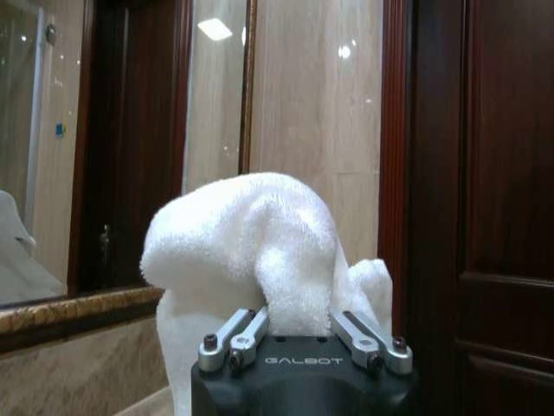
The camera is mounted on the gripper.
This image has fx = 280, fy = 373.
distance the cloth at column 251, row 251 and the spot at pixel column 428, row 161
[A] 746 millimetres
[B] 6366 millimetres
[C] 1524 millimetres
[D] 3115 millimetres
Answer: A
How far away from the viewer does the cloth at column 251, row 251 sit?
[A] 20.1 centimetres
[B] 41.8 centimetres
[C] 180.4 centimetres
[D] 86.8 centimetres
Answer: A
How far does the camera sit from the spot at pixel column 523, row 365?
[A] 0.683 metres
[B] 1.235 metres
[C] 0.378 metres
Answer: A
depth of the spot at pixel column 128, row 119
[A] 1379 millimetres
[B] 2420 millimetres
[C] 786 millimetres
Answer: A
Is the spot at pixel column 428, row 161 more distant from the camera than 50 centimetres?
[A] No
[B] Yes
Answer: B
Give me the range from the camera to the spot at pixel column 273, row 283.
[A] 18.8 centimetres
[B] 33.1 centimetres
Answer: A
